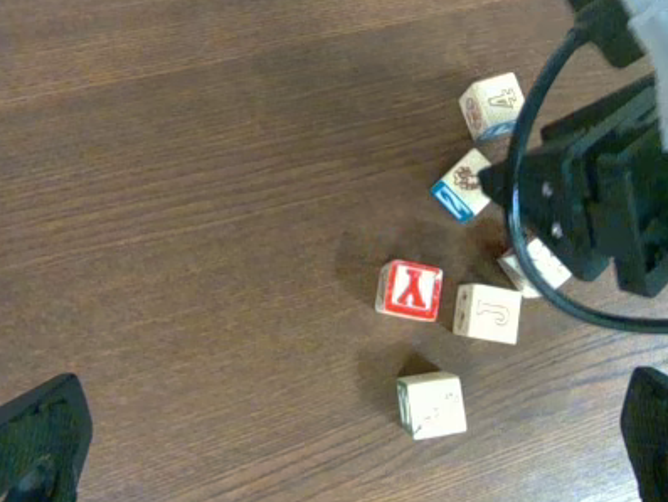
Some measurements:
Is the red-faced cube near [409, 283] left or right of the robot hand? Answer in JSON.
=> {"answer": "right"}
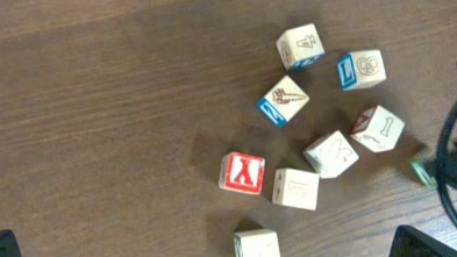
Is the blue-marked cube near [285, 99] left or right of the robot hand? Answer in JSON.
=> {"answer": "right"}
